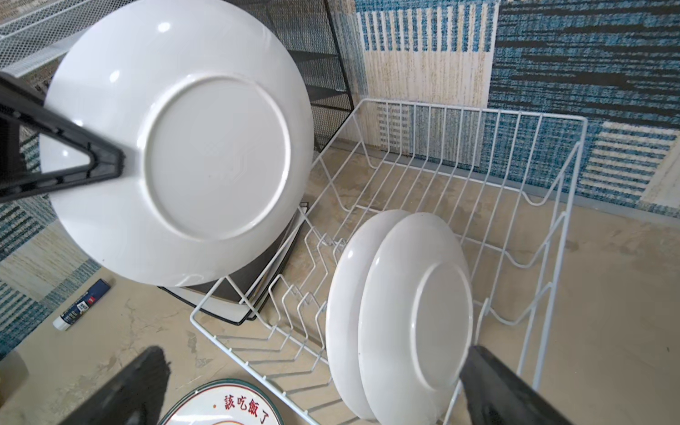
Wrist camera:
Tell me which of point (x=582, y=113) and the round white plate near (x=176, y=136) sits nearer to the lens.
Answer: round white plate near (x=176, y=136)
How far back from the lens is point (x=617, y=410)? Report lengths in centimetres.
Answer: 33.2
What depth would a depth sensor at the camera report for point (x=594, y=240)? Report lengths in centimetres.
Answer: 43.9
